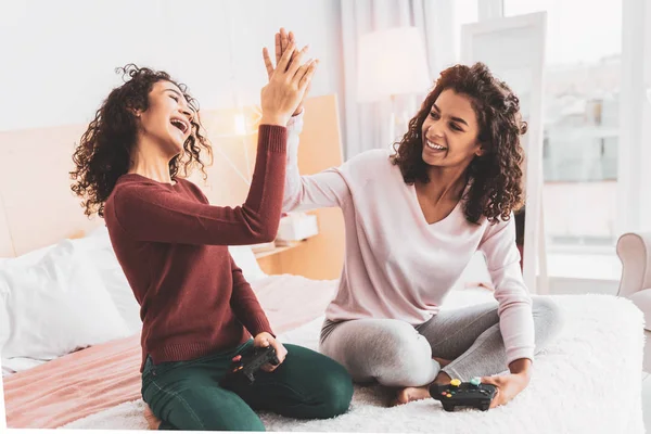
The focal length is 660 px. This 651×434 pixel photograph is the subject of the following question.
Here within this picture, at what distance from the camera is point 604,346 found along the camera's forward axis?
1360mm

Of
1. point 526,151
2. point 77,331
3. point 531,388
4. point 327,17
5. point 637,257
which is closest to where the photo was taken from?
point 531,388

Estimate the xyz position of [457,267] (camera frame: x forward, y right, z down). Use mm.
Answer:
(1321, 264, 101)

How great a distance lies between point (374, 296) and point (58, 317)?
0.83 m

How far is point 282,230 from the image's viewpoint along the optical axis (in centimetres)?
267

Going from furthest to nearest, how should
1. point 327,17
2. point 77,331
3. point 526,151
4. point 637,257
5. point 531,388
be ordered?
1. point 327,17
2. point 526,151
3. point 637,257
4. point 77,331
5. point 531,388

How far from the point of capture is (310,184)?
4.07 feet

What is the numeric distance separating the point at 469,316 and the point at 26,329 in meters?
1.05

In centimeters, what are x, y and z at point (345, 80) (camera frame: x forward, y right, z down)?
(302, 9, -62)

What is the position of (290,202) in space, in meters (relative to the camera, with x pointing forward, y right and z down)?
(1.19, -0.06, -0.03)

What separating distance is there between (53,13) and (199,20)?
583 mm

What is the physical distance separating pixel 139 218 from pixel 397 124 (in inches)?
79.6

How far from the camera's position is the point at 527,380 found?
1178mm

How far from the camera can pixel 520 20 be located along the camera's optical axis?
2396mm

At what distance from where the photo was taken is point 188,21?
2.23 metres

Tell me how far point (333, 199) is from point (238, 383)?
1.30ft

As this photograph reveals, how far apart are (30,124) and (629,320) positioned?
1.63 meters

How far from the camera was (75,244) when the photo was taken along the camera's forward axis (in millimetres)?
1799

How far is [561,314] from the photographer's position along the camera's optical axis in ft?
4.43

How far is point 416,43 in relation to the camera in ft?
8.52

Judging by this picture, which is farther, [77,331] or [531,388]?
[77,331]

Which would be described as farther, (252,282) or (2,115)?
(252,282)

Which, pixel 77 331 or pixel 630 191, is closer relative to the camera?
pixel 77 331
